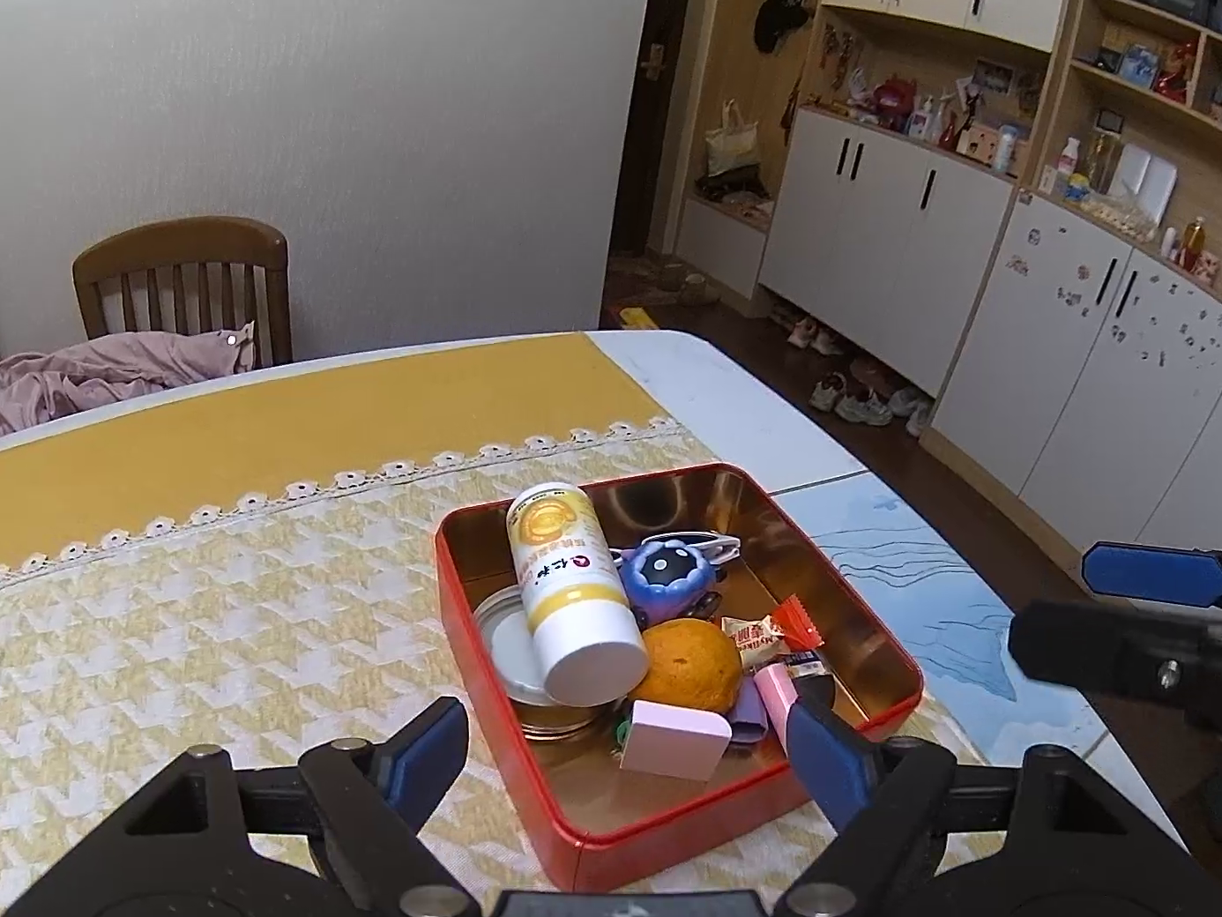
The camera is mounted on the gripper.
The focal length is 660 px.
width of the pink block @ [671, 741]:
1.6 inches
